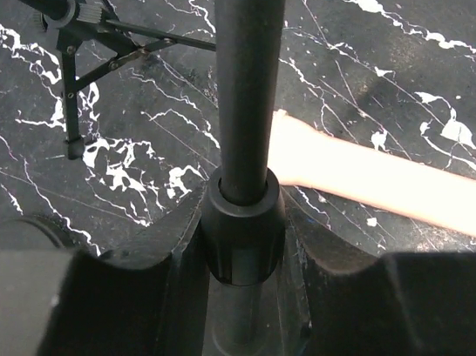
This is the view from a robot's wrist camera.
Input: If the peach microphone located at column 393, row 182 were pushed directly away from the centre of the photo, which way would it move in the image, right or left?
A: left
B: right
Output: B
Input: To find the peach microphone located at column 393, row 182 in a copy of this photo flipped top-to-bottom, should you look on the right or left?
A: right
B: left
Output: A
